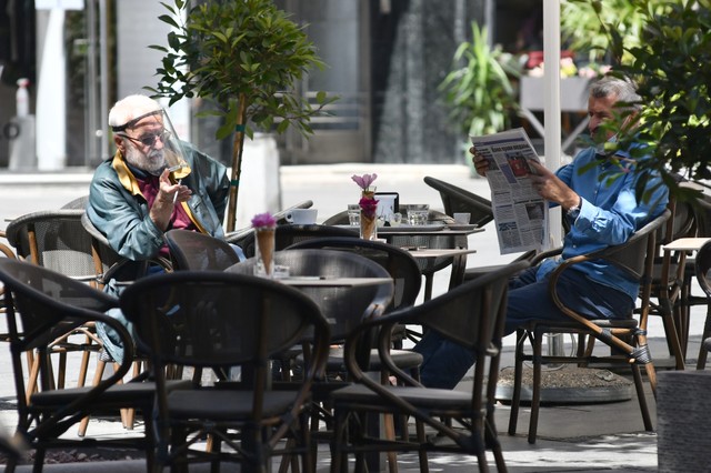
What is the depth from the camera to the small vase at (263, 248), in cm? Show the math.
Edge pixels: (265, 227), (265, 277)
Real size across the line of sight ≈ 15.4 cm
Size in the image = 277 − 227 = 50 px
Focal length ≈ 3190 px
Distance from the camera = focal length × real size / size in the image = 3190 × 15.4 / 50 = 982.5 cm
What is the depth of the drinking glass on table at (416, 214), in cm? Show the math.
Edge pixels: (406, 213), (429, 213)
Real size across the line of sight ≈ 10.3 cm
Size in the image = 429 − 406 = 23 px
Distance from the camera = focal length × real size / size in the image = 3190 × 10.3 / 23 = 1428.6 cm
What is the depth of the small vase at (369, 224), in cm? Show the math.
Edge pixels: (364, 211), (363, 239)
Real size across the line of sight ≈ 11.0 cm
Size in the image = √((364 − 363)² + (239 − 211)²) = 28 px
Distance from the camera = focal length × real size / size in the image = 3190 × 11.0 / 28 = 1253.2 cm
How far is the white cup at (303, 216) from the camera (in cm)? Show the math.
Edge pixels: (286, 216), (317, 216)
Real size across the line of sight ≈ 13.4 cm
Size in the image = 317 − 286 = 31 px
Distance from the camera = focal length × real size / size in the image = 3190 × 13.4 / 31 = 1378.9 cm
